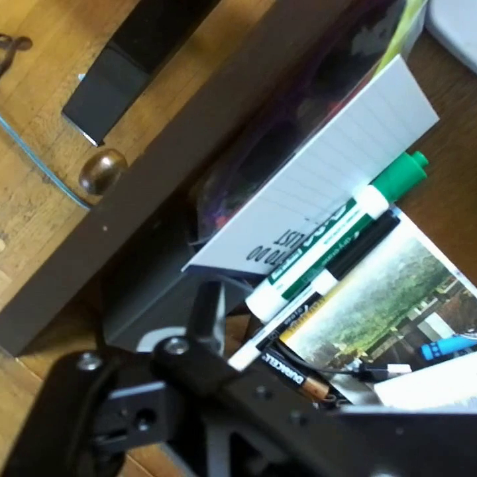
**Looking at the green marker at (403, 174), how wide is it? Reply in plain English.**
Width-wise, the green marker at (403, 174) comes in at 0.017 metres.

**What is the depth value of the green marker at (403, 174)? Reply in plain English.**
The distance between the lens and the green marker at (403, 174) is 0.244 metres.

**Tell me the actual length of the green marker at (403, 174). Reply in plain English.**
Based on the photo, the length of the green marker at (403, 174) is estimated at 0.120 metres.

